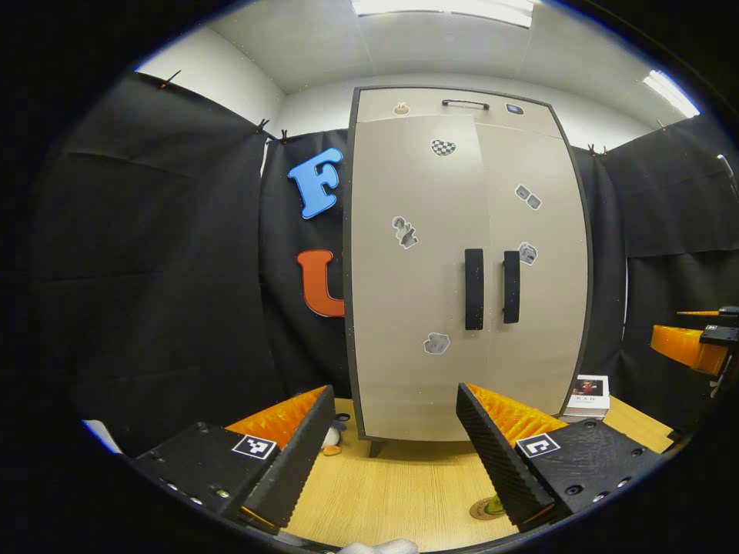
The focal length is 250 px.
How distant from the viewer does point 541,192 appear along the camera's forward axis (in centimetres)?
35.3

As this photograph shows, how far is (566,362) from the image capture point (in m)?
0.354

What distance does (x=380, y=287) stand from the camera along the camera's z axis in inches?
16.29

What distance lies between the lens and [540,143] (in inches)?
13.62

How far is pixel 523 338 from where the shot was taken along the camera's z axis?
1.208ft

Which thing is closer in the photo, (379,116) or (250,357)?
(379,116)

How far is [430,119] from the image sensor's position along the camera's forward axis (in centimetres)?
39.1

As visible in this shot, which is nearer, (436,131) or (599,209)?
(436,131)

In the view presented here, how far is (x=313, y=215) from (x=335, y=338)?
59.9cm

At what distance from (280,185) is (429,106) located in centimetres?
78.7

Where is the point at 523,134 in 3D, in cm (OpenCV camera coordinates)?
(30.7, -34.4, 35.5)

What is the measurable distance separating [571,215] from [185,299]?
105.6cm

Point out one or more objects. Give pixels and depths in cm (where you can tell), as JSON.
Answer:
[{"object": "coaster", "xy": [483, 508]}, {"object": "tall beige cabinet", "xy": [459, 269], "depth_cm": 38.5}, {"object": "book", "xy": [587, 395], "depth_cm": 42.1}]

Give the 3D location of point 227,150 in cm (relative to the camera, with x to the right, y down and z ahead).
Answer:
(-57.6, -55.9, 72.9)

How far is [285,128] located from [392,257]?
3.700 feet

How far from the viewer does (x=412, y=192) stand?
15.71 inches

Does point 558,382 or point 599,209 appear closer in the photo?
point 558,382

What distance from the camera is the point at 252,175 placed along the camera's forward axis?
34.90 inches
